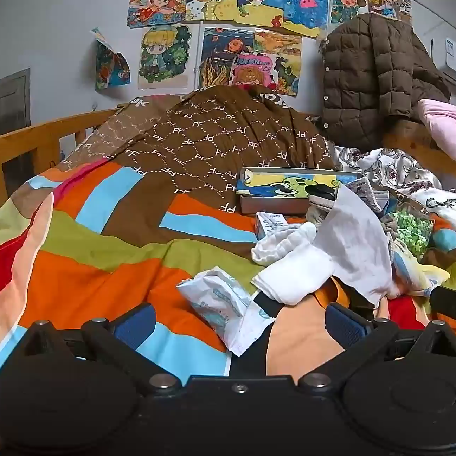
Check the length of the white sock near (x=273, y=247). (Unit: centimeters) 8.8 centimeters.
Compute the depth of the pink blanket near (x=455, y=136) in camera coordinates. (Unit: centimeters) 52.1 centimeters.
Would you mind estimating how wide the white sock near (x=273, y=247) is? (Unit: centimeters) 3.4 centimeters.
